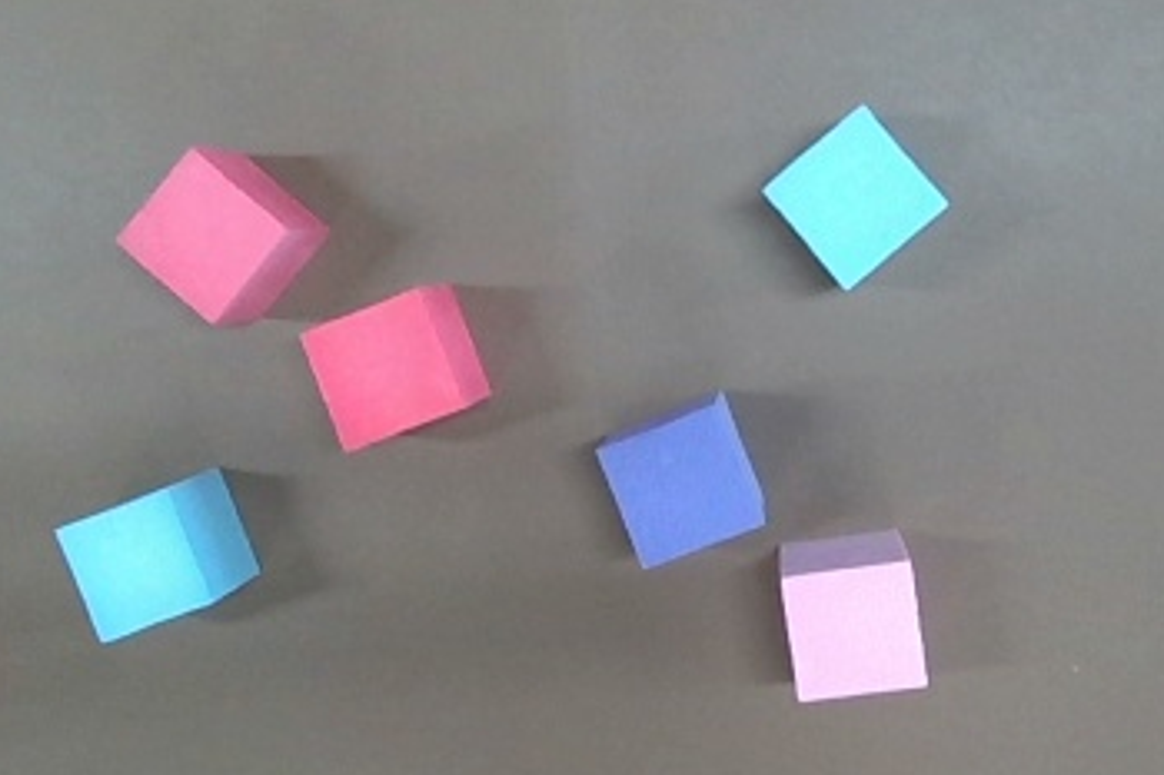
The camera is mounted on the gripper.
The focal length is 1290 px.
After a 90-degree clockwise rotation of the image, is the red block located at [394, 364] positioned below or above the blue block located at [853, 197]?
Above
In a horizontally mirrored copy of this shot, the blue block located at [853, 197] sits on which side of the reddish-pink block located at [224, 237], right or left?
Left
Trimming the image upward from its lower edge, which of the blue block located at [853, 197] or the red block located at [394, 364] is the first to be trimmed off?
The red block
Reading the photo right to left like a line of Arabic text, do you come to the red block located at [394, 364] after or before the photo's centre?
After
